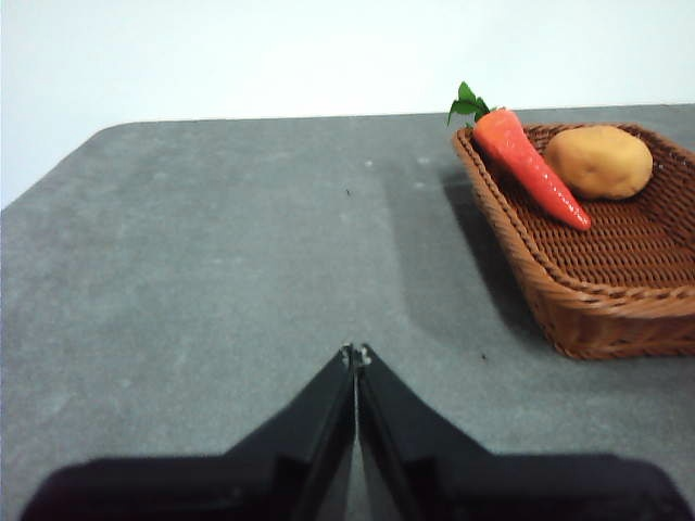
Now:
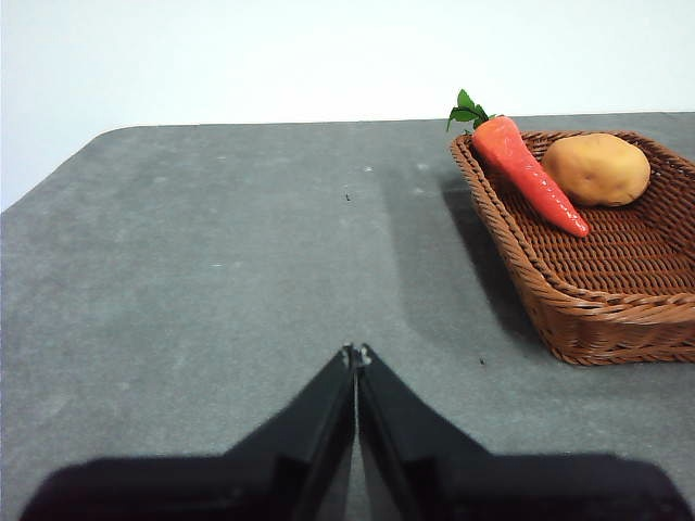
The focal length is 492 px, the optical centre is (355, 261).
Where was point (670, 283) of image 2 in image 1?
[673, 276]
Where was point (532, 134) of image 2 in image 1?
[534, 126]
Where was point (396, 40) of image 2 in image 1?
[396, 33]
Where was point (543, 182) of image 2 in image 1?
[545, 176]
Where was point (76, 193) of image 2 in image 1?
[76, 190]
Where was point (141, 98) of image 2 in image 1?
[140, 93]
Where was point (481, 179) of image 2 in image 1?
[482, 173]
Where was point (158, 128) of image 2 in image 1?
[157, 124]
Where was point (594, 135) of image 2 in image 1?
[596, 127]
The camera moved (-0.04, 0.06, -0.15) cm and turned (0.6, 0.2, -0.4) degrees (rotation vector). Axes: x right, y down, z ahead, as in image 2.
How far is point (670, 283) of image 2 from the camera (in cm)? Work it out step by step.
Same point in image 1: (673, 276)
Lens distortion: small
With the camera's turn undone = (673, 276) rotated by (-0.6, -0.2, 0.4) degrees = (671, 283)
Shift in x = 671 - 670 = 1 px, too small to triangulate
Depth by eye ≈ 35.4 cm
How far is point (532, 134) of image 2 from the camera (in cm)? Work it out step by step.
Same point in image 1: (534, 126)
Lens distortion: small
With the camera's turn undone = (534, 126) rotated by (-0.6, -0.2, 0.4) degrees = (532, 133)
Shift in y = 133 - 134 = -1 px, too small to triangulate
Depth by eye ≈ 48.6 cm
